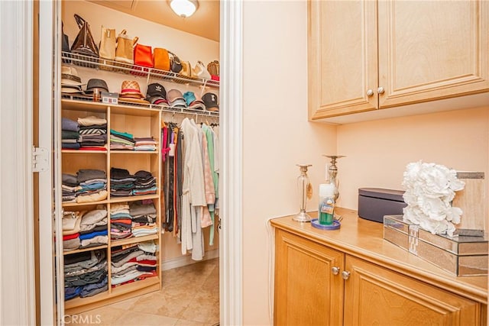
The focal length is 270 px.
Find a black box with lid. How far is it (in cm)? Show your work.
Position in the image: (380, 203)
Edges: (358, 204), (404, 202)
Size in the image = sqrt((404 - 358)**2 + (204 - 202)**2) = 46 px
Physical size ~ 18.5 cm
Distance = focal length * physical size / size in the image = 270 * 18.5 / 46 = 108.6 cm
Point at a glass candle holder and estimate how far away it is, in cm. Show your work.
Position in the image: (303, 194)
Edges: (302, 221), (304, 164)
Size in the image = sqrt((304 - 302)**2 + (221 - 164)**2) = 57 px
Physical size ~ 24.6 cm
Distance = focal length * physical size / size in the image = 270 * 24.6 / 57 = 116.5 cm
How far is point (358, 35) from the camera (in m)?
1.033
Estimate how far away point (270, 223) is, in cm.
113.3
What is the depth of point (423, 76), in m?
0.886
